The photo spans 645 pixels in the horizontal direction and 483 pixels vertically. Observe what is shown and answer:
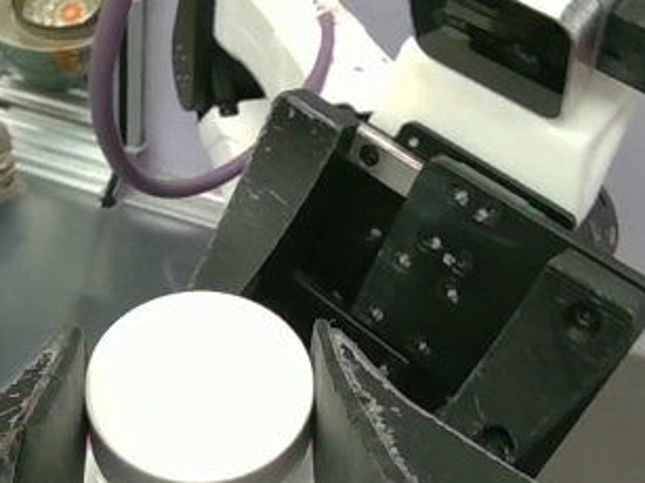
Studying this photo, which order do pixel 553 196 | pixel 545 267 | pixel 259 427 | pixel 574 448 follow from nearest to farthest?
pixel 259 427
pixel 545 267
pixel 553 196
pixel 574 448

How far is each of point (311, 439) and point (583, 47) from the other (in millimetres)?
98

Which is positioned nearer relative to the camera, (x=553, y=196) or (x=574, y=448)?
(x=553, y=196)

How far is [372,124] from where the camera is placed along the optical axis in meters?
0.225

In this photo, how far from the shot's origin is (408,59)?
21.7cm

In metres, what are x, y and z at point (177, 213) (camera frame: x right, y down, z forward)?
(-0.151, -0.029, 0.842)

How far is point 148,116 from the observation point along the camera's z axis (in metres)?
0.810

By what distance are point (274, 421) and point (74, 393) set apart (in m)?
0.035

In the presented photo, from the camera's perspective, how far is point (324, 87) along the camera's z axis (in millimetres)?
391

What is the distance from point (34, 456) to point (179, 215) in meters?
0.765

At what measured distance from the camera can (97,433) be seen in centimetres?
12.8

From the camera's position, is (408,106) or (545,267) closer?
(545,267)

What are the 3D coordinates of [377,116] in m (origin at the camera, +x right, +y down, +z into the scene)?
(0.014, -0.034, 0.226)

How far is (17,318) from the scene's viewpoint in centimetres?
71.7

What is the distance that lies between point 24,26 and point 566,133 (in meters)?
0.824

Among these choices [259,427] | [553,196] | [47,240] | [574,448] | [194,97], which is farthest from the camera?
[47,240]

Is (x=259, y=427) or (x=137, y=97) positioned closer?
(x=259, y=427)

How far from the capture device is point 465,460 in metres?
0.091

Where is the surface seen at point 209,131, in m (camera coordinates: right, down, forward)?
(-0.078, -0.075, 0.557)

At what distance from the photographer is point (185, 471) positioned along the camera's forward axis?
124 mm

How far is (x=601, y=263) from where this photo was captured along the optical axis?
0.606 feet

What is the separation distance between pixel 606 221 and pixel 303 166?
127 millimetres

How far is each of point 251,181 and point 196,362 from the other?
8.1cm
